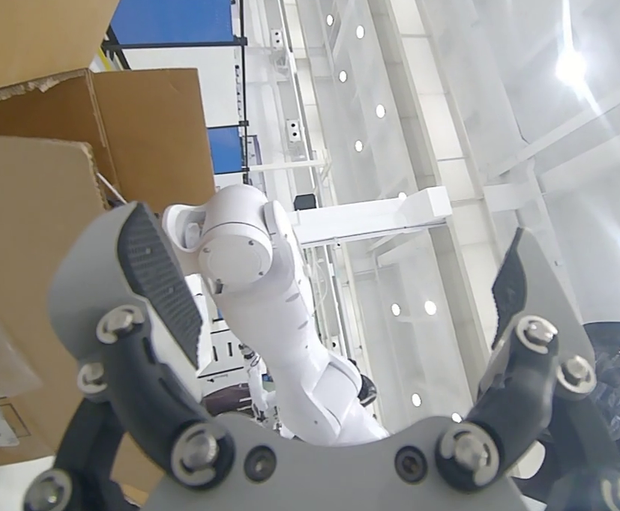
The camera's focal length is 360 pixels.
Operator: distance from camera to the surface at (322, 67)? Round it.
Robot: 704 cm
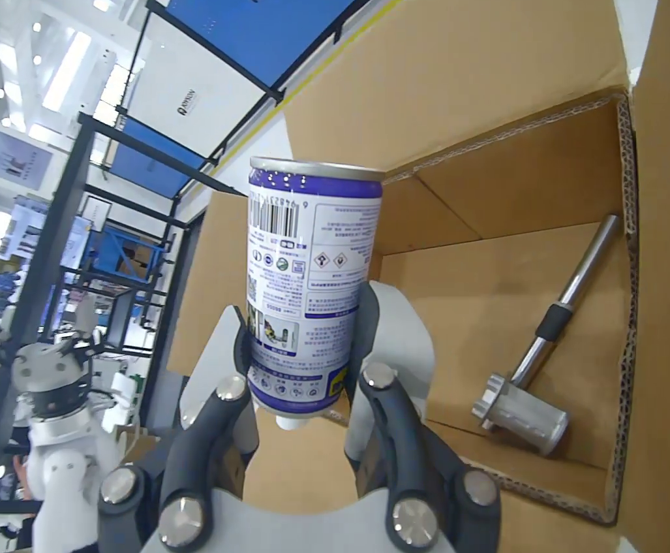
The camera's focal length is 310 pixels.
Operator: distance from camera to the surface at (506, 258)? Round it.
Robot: 37 cm
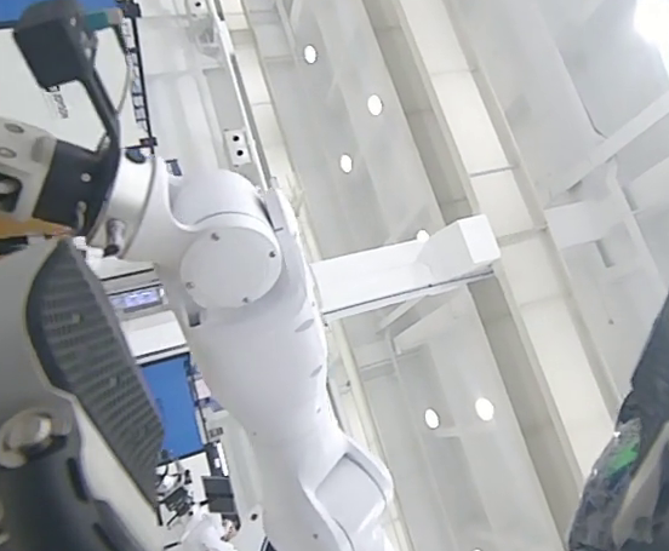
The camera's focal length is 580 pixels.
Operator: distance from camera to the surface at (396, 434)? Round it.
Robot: 700 cm
